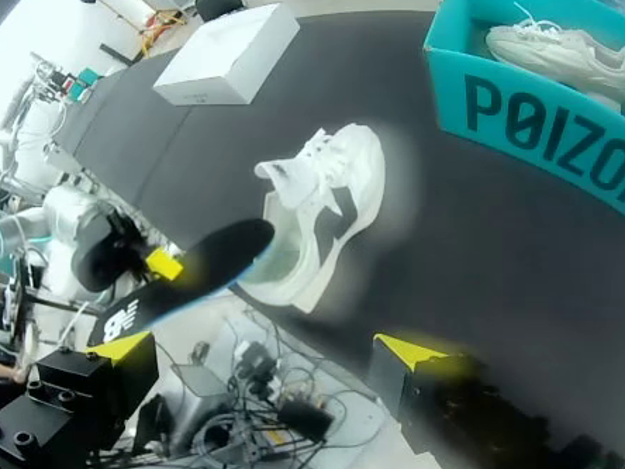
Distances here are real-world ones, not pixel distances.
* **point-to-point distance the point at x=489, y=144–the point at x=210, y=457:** 1.18 metres
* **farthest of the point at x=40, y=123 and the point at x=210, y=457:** The point at x=40, y=123
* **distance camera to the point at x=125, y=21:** 3.09 metres
